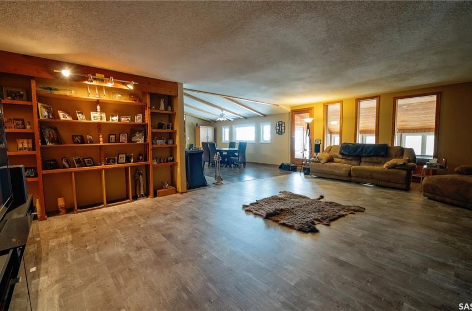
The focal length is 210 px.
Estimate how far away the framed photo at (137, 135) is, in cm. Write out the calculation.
Endpoints: (137, 127), (137, 142)
True size ≈ 28.6 cm
Size in pixels = 142 - 127 = 15 px
Distance from the camera = focal length * true size / size in pixels = 210 * 28.6 / 15 = 400.4 cm
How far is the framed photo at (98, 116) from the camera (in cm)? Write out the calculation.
Endpoints: (90, 116), (105, 116)
True size ≈ 25.6 cm
Size in pixels = 105 - 90 = 15 px
Distance from the camera = focal length * true size / size in pixels = 210 * 25.6 / 15 = 358.4 cm
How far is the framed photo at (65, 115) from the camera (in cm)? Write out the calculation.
Endpoints: (57, 110), (72, 119)
True size ≈ 26.5 cm
Size in pixels = sqrt((72 - 57)^2 + (119 - 110)^2) = 17 px
Distance from the camera = focal length * true size / size in pixels = 210 * 26.5 / 17 = 327.4 cm
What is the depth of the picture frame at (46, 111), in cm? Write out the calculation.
Endpoints: (38, 110), (53, 110)
True size ≈ 22.1 cm
Size in pixels = 53 - 38 = 15 px
Distance from the camera = focal length * true size / size in pixels = 210 * 22.1 / 15 = 309.4 cm
